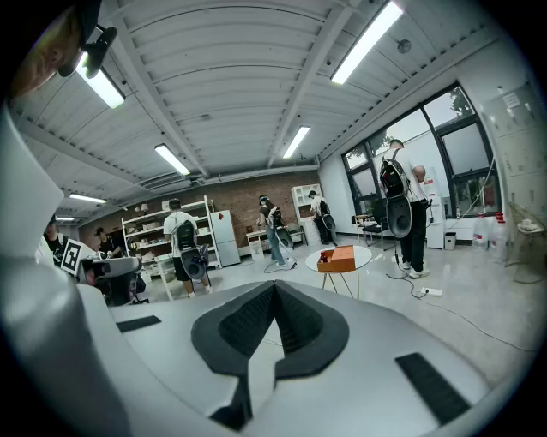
Report the point-to-point distance between the box seen at (338, 257) and the spot at (228, 186). A rough figure will do. (Use "can't see it" if it's out of view.)
=> 4.2 m.
Give me the range from the camera to the spot at (236, 136). A rough figure will do.
=> 2.6 m.
Need the closer of the spot at (224, 104) and the spot at (350, 238) to the camera.
=> The spot at (224, 104).
